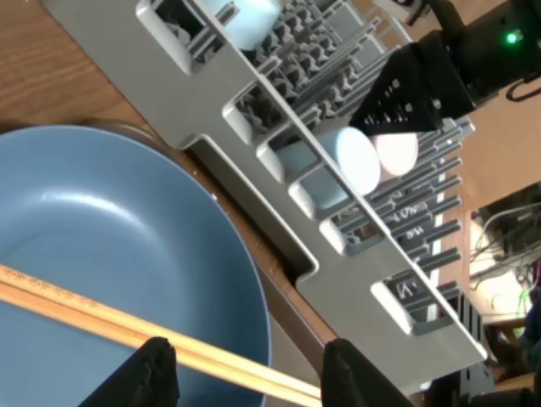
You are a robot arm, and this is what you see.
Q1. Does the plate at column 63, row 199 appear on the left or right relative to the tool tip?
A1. left

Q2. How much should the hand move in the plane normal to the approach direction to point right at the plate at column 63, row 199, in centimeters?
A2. 10.9cm to the left; 5.1cm down

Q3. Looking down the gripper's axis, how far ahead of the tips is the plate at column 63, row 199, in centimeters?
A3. 17.8cm

